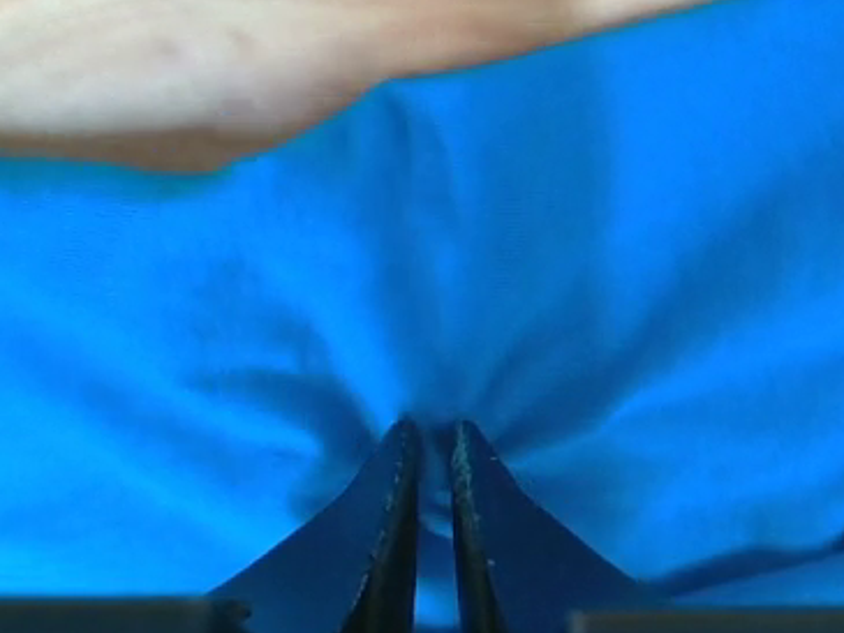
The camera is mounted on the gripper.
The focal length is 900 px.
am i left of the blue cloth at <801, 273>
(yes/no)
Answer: yes
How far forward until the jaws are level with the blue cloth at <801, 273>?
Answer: 0.3 inches
